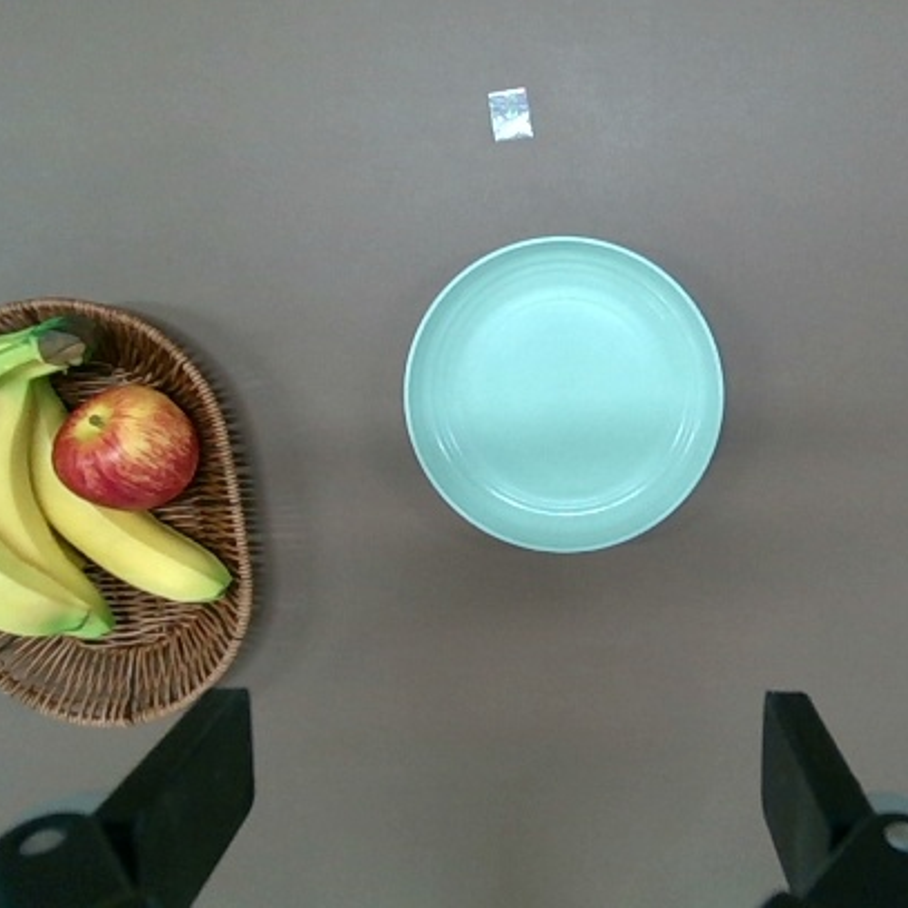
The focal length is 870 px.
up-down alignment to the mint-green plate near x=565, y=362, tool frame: up: 4.1 cm
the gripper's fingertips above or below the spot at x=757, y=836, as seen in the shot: above
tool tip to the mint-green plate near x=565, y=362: 39.2 cm
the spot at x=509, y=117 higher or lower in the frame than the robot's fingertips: higher
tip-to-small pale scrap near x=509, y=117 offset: left: 2.4 cm / up: 19.3 cm / forward: 38.7 cm
